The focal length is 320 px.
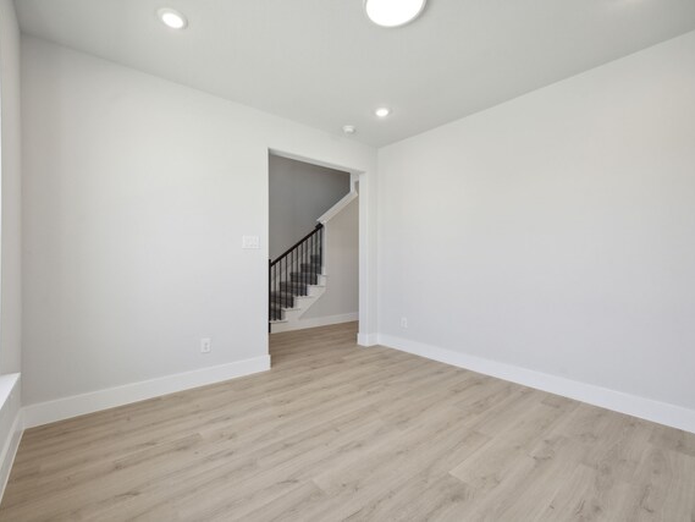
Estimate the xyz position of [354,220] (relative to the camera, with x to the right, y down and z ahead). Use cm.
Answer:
(11, -75, 587)

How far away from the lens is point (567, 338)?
2.71 meters

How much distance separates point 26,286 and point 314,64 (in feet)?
8.24

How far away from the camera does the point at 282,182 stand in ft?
20.2

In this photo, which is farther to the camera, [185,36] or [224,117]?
[224,117]

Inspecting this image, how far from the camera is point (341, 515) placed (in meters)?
1.38

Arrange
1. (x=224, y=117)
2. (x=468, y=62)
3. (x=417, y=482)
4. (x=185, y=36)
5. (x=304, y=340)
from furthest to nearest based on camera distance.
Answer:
(x=304, y=340)
(x=224, y=117)
(x=468, y=62)
(x=185, y=36)
(x=417, y=482)

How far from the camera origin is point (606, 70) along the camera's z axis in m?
2.50

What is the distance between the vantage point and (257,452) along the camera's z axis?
5.89 ft

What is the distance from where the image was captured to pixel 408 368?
3283 mm

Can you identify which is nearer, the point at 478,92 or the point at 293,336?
the point at 478,92

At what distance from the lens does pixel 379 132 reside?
3.68m

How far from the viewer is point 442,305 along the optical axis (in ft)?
11.7

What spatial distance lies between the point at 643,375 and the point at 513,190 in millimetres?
1693

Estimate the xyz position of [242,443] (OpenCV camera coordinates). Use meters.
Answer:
(-0.64, 1.10, 1.89)

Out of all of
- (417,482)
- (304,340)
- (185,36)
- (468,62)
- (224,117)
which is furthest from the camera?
(304,340)

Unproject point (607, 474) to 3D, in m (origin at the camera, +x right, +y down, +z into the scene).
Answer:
(1.35, 1.12, 1.74)

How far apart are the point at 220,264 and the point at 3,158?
1537 mm

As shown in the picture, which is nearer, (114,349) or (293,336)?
(114,349)

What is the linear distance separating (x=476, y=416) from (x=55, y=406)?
9.60 feet

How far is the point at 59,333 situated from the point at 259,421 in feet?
4.94

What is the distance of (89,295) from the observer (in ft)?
7.16

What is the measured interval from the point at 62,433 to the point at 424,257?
3433mm
